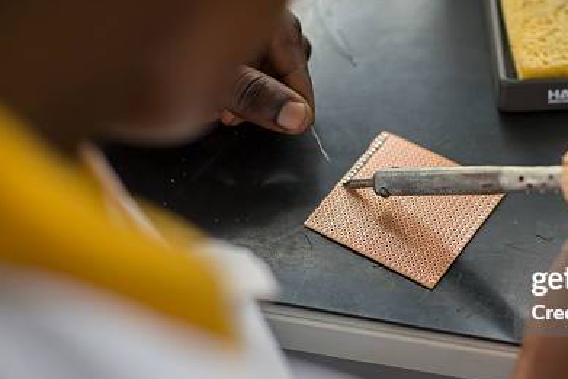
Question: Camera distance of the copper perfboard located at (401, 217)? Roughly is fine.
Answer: 670 millimeters.

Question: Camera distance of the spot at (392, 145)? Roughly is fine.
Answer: 699 millimeters.

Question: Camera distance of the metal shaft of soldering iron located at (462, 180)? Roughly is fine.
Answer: 625 millimeters.

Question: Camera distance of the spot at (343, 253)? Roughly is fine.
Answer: 662 millimeters.

